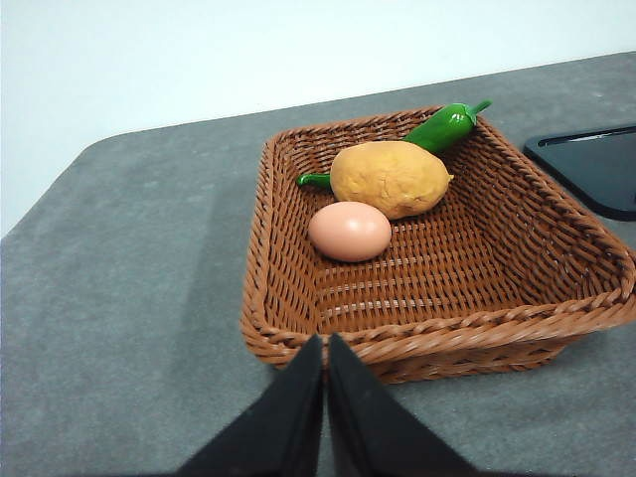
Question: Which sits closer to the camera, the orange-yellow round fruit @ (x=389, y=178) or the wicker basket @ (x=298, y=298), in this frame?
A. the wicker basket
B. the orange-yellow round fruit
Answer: A. the wicker basket

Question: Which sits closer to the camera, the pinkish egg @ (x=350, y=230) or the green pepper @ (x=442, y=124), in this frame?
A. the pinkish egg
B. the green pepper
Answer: A. the pinkish egg

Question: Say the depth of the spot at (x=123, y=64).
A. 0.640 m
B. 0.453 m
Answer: A. 0.640 m

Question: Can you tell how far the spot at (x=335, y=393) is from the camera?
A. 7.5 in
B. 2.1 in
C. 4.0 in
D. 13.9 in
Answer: C. 4.0 in

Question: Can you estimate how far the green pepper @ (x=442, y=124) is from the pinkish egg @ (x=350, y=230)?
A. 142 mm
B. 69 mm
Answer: A. 142 mm

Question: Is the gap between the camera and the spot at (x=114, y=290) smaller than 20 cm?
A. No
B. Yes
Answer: A. No

